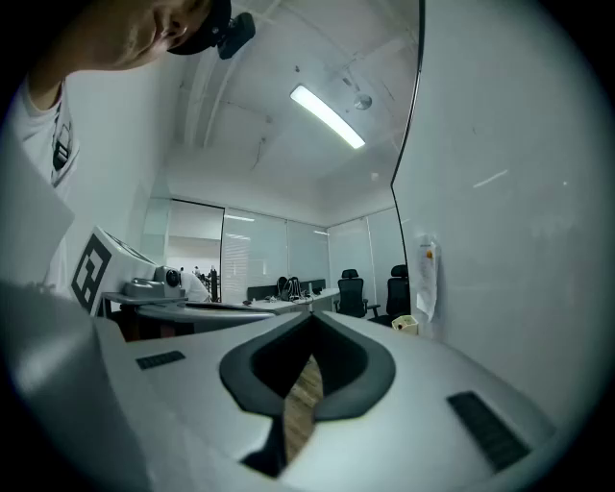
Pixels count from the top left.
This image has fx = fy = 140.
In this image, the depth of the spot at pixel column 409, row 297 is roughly 615 millimetres.
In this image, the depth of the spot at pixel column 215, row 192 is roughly 2095 millimetres.
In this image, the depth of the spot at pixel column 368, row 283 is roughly 2720 millimetres.
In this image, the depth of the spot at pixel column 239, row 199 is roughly 2350 millimetres.
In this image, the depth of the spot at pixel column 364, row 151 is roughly 2604 millimetres.
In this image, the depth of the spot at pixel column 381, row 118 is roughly 1826 millimetres.
